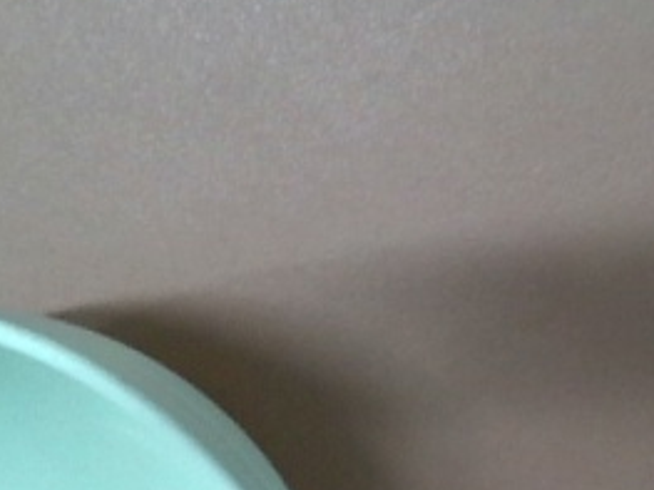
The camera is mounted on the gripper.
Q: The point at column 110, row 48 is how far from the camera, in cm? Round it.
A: 19 centimetres
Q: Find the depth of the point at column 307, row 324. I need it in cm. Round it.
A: 19 centimetres
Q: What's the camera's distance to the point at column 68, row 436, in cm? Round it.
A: 19 centimetres
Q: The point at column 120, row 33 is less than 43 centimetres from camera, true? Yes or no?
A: Yes
